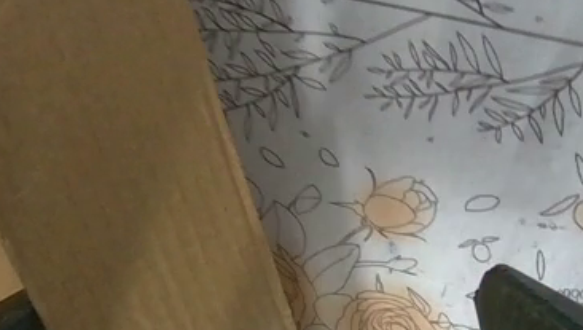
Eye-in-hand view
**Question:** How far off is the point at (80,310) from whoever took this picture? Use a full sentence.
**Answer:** In camera coordinates, the point at (80,310) has a depth of 0.118 metres.

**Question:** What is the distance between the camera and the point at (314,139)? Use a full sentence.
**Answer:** The camera sees the point at (314,139) at a depth of 0.176 metres.

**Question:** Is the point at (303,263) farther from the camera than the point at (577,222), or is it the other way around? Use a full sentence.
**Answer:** Of the point at (303,263) and the point at (577,222), the more distant from the viewpoint is the point at (303,263).

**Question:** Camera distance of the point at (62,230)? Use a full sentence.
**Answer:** The point at (62,230) sits 0.115 metres from the camera.

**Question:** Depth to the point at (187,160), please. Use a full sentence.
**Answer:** From where the picture was taken, the point at (187,160) is about 0.128 metres away.

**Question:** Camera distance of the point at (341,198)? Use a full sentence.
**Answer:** The point at (341,198) has a depth from the camera of 0.181 metres.

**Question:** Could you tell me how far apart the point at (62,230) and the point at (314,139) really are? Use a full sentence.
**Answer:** Taking depth into account, the point at (62,230) and the point at (314,139) are 0.078 metres apart.

